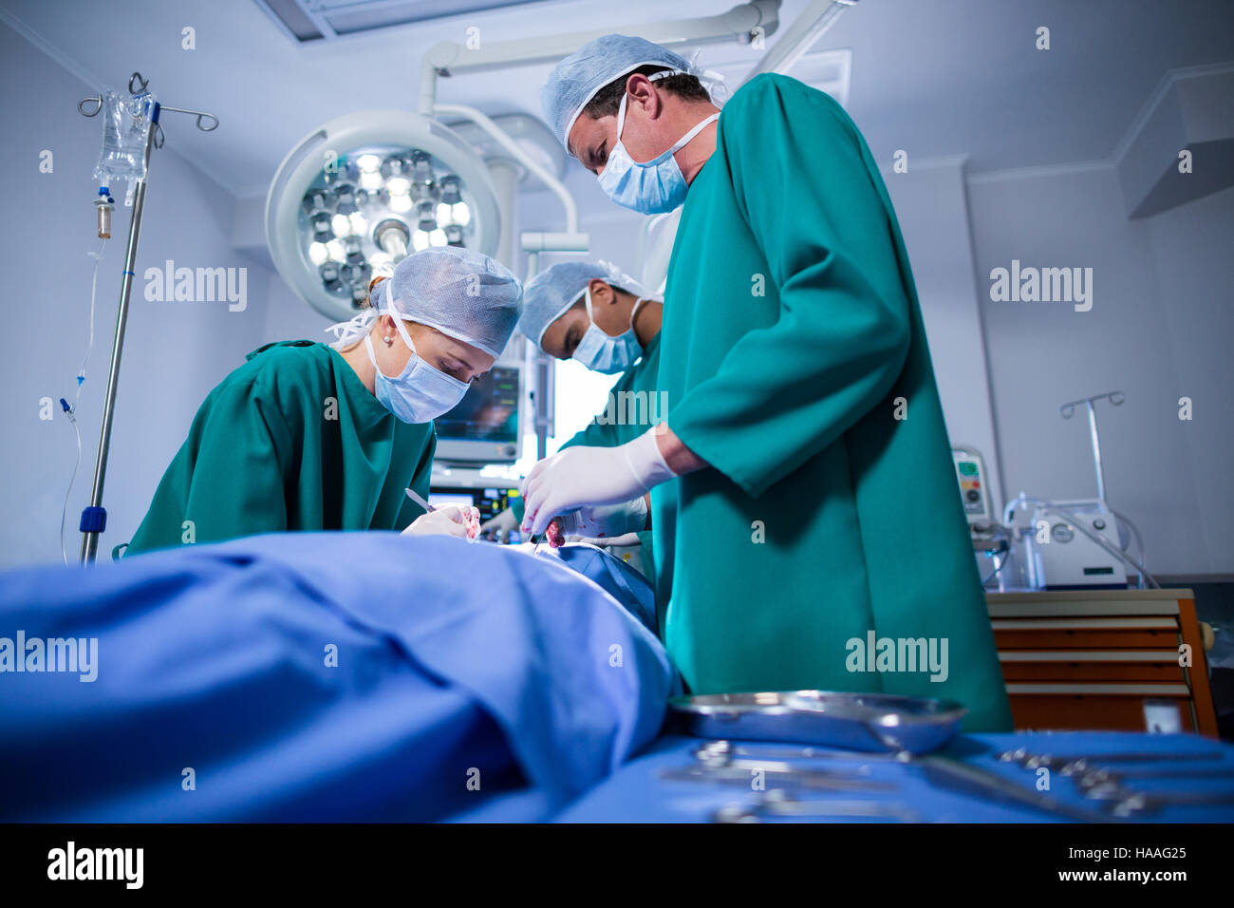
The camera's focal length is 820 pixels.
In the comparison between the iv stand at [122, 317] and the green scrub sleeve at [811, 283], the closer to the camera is the green scrub sleeve.
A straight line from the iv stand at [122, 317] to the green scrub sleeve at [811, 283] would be 2.18 m long.
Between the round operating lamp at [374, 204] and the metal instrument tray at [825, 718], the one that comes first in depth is the metal instrument tray.
